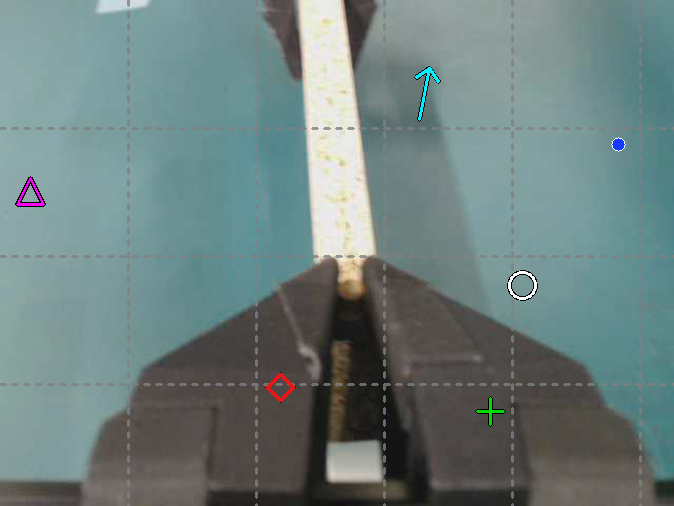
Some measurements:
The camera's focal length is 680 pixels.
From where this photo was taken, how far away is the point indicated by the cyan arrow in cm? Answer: 23.1 centimeters
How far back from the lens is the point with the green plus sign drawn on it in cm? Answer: 8.2 centimeters
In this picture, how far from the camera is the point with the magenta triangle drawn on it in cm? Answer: 21.3 centimeters
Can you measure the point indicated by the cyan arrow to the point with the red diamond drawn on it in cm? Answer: 16.8 centimeters
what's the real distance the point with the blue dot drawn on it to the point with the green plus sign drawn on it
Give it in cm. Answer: 16.1 centimeters
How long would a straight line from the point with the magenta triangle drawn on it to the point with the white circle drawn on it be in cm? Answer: 15.1 centimeters
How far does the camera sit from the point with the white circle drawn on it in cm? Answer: 19.1 centimeters
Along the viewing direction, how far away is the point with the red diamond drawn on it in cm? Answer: 9.0 centimeters
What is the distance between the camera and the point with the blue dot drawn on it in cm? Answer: 21.6 centimeters
